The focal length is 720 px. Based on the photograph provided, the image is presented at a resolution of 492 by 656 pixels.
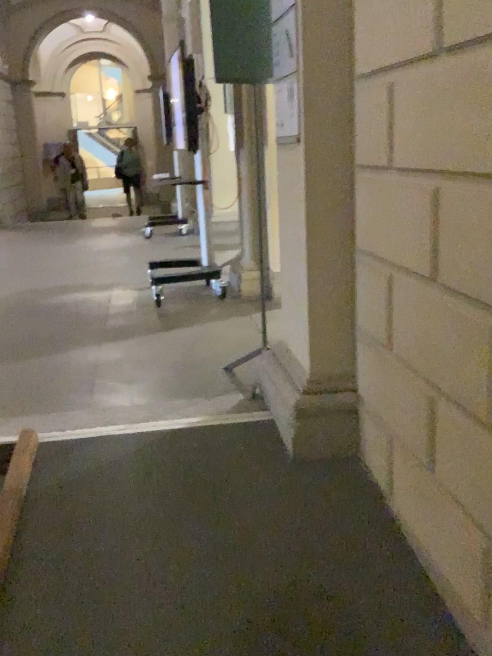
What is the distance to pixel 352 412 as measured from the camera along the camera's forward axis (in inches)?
108

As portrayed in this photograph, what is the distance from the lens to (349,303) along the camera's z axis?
2664mm

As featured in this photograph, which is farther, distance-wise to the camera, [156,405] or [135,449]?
[156,405]

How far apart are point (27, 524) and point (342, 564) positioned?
1037mm

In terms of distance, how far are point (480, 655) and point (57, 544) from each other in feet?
4.21

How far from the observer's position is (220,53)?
326 cm

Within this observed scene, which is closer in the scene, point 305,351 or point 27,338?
point 305,351

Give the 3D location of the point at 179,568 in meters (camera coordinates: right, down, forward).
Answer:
(-0.20, 0.72, 2.19)

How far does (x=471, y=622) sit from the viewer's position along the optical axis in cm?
185

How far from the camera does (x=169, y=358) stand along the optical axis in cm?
403

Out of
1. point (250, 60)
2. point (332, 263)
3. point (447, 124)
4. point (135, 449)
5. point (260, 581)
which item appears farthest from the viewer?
point (250, 60)

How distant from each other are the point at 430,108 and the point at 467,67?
220 millimetres

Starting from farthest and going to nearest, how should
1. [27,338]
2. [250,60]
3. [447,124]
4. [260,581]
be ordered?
1. [27,338]
2. [250,60]
3. [260,581]
4. [447,124]

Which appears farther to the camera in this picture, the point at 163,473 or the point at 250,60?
the point at 250,60

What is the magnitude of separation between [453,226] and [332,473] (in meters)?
1.23

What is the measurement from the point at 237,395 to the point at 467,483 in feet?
5.70

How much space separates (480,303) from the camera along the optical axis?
163 cm

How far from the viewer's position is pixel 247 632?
1.93 metres

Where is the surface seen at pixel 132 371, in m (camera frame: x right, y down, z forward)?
(-0.60, 0.23, 3.84)

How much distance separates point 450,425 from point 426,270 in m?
0.41

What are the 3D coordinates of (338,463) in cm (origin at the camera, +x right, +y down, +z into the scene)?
(35, 51, 273)

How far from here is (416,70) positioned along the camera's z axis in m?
1.85

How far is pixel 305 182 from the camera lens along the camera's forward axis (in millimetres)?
2578
